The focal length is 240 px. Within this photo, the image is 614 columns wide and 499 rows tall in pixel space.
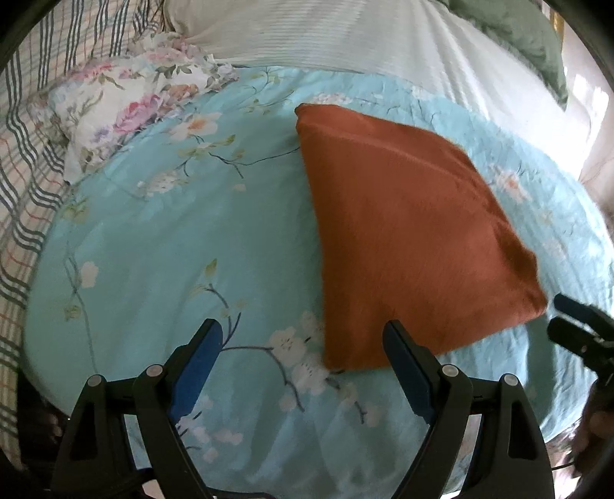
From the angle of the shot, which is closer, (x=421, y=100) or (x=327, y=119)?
(x=327, y=119)

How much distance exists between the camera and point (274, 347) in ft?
0.505

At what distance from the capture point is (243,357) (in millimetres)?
149

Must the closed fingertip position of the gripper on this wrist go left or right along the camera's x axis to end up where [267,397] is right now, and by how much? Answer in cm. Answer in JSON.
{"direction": "left", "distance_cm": 2.2}

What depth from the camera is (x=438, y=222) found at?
0.592ft

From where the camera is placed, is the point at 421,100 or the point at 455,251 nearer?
the point at 455,251

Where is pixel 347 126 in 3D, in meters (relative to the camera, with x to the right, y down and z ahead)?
(0.056, -0.162, 0.254)

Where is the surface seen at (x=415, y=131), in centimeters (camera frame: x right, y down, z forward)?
(15.8, -17.8, 27.1)

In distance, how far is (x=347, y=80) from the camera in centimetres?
39.8

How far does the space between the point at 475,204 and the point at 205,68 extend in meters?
0.587

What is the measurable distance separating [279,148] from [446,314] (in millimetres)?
262

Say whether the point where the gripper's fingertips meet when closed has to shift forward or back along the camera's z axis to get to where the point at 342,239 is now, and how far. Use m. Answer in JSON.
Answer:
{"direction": "forward", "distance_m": 0.032}

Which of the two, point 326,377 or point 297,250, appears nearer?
point 326,377

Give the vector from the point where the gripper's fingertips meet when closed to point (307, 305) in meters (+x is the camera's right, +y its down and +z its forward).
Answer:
(0.004, -0.001, 0.041)

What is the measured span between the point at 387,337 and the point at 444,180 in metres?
0.194

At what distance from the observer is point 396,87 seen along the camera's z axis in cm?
39.8

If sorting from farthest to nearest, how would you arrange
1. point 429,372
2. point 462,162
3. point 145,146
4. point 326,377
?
point 145,146
point 462,162
point 326,377
point 429,372

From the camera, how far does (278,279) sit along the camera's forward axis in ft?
0.603

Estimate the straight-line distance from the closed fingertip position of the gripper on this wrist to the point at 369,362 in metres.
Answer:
0.052

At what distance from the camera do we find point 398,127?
0.275 meters

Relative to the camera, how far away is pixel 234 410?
0.417ft

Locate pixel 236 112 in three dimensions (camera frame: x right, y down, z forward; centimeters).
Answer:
(-11.0, -24.6, 33.5)

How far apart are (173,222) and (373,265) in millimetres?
188

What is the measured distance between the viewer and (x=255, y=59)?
414mm

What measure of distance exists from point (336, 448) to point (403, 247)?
0.486 ft

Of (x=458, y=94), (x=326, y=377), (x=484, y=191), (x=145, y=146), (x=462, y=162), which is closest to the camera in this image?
(x=326, y=377)

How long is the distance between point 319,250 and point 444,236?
10.8 centimetres
